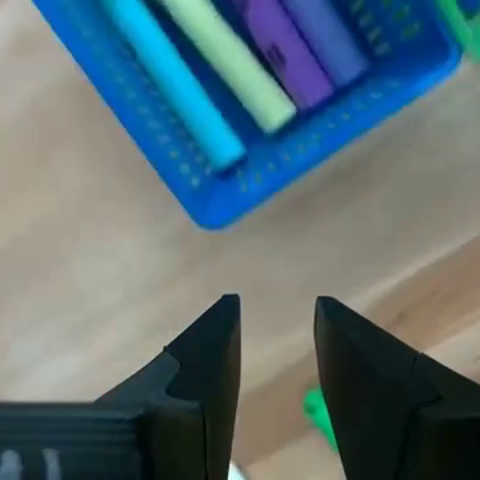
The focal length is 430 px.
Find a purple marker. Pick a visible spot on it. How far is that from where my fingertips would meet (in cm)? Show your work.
Where the fingertips would meet: pixel (285, 319), depth ≈ 11.0 cm
Purple marker: pixel (283, 46), depth ≈ 18.4 cm
Ahead = object depth - fingertip depth = 18.4 - 11.0 = 7.4 cm
Right of the fingertips ≈ 0.6 cm
Down from the fingertips ≈ -10.4 cm
Total distance = √(ahead² + right² + down²) = √(7.4² + 0.6² + (-10.4)²) = 12.8 cm
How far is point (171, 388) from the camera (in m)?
0.061
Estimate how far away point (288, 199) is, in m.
0.221
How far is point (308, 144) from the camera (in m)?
0.170
